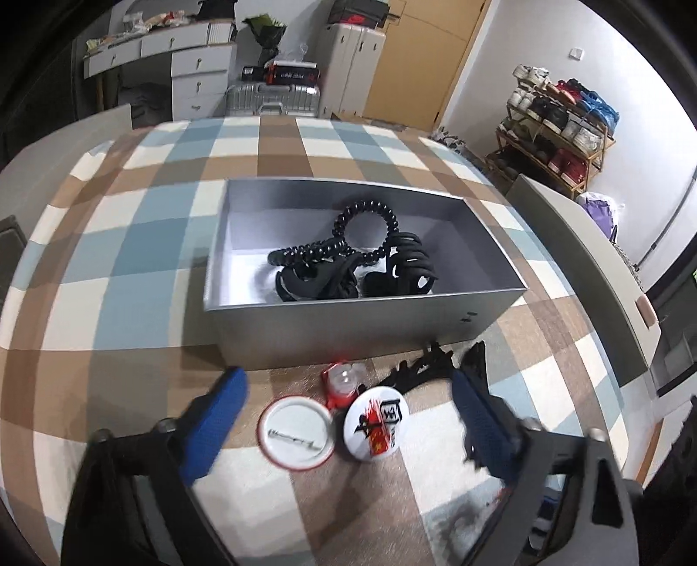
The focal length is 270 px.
straight-line distance the white round badge at (377, 418) to the surface at (163, 143): 43.8 cm
the surface at (340, 118)–the checked tablecloth at (144, 244) distance: 141.6 cm
dist the surface at (245, 180) to the grey open box at (366, 322): 11.3 cm
the white round badge at (377, 418) depth (from camera): 13.0 cm
